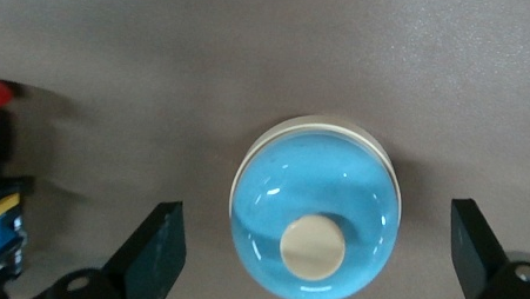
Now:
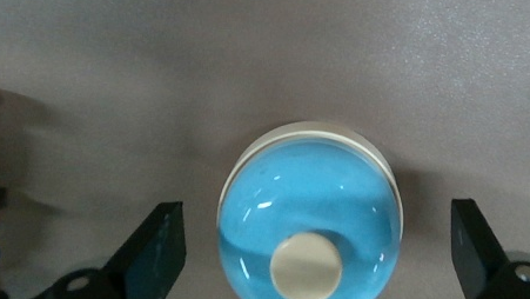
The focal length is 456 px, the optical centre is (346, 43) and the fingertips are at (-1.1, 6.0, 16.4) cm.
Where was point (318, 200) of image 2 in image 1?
[323, 186]
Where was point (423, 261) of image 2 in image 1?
[420, 245]
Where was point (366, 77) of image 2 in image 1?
[366, 74]
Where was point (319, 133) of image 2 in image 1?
[323, 126]
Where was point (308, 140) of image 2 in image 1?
[313, 132]
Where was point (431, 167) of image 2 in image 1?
[428, 158]
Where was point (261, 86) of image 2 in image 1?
[269, 82]
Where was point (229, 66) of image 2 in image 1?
[240, 64]
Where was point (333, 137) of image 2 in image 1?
[336, 129]
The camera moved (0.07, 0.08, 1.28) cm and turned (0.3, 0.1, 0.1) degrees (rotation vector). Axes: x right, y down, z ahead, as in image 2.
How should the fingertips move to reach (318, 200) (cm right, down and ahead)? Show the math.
In image 1: (323, 186)
Lens distortion: small
Corrected for the turn = (323, 186) rotated by (-0.3, -0.1, -0.1) degrees = (322, 189)
Shift in y = 189 - 200 = -11 px
Pixels from centre = 189 - 43 = 146 px
Depth = (focal length * move down - pixels from centre * move ahead) / shift = (456 * 0.08 - 146 * 1.28) / (-11) = (36.48 - 186.88) / (-11) = -150.4 / (-11) = 13.7 cm
Right of the camera = (x - centre x) * depth / focal length = (318 - 346) * 13.7 / 456 = -0.8 cm
Down from the camera = (y - centre y) * depth / focal length = (200 - 43) * 13.7 / 456 = 4.7 cm
Offset = (right, down, depth) - fingertips = (-0.8, 4.7, 13.7) - (-1.1, 6.0, 16.4) = (0.3, -1.3, -2.7) cm
Between the fingers? maybe
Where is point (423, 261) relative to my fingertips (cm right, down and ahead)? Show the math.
In image 1: (420, 245)
Lens distortion: small
Corrected for the turn = (420, 245) rotated by (-0.3, -0.1, -0.1) degrees = (420, 248)
Shift in y = 248 - 261 = -13 px
Pixels from centre = 248 - 43 = 205 px
Depth = (focal length * move down - pixels from centre * move ahead) / shift = (456 * 0.08 - 205 * 1.28) / (-13) = (36.48 - 262.4) / (-13) = -225.92 / (-13) = 17.4 cm
Right of the camera = (x - centre x) * depth / focal length = (423 - 346) * 17.4 / 456 = 2.9 cm
Down from the camera = (y - centre y) * depth / focal length = (261 - 43) * 17.4 / 456 = 8.3 cm
Offset = (right, down, depth) - fingertips = (2.9, 8.3, 17.4) - (-1.1, 6.0, 16.4) = (4.0, 2.3, 1.0) cm
Between the fingers? no
